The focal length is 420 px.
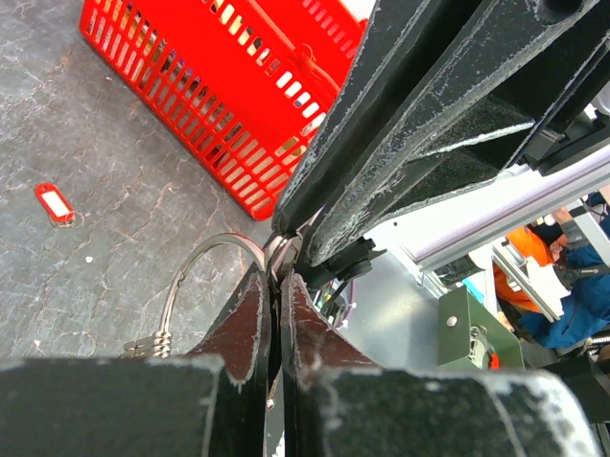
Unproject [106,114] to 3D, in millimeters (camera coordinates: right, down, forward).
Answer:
(-262, -151, 530)

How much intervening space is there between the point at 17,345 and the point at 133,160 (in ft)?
0.872

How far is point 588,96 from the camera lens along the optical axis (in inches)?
5.21

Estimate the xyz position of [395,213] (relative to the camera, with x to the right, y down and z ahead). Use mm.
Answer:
(28, -5, 131)

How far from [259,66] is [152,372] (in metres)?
0.491

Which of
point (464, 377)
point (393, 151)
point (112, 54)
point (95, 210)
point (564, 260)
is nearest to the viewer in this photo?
point (464, 377)

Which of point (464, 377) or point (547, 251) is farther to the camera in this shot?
point (547, 251)

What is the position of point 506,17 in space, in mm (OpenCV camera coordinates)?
(44, -47, 93)

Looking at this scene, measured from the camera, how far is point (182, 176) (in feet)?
1.870

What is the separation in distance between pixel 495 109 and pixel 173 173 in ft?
1.631

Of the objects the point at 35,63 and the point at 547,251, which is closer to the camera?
the point at 35,63

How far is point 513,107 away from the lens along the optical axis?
128 mm

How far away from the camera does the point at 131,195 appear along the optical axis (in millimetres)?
496

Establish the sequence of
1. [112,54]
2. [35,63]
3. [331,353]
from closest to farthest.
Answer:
[331,353] → [35,63] → [112,54]

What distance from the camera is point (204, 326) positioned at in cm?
47.8

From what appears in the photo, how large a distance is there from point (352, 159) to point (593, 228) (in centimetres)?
92.6

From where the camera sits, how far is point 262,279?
0.132 m

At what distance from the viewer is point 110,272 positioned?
429 mm

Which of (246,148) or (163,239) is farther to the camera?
(246,148)

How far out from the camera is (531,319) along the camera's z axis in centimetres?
149.2

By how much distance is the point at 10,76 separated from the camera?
458 millimetres

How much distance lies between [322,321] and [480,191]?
0.778 metres
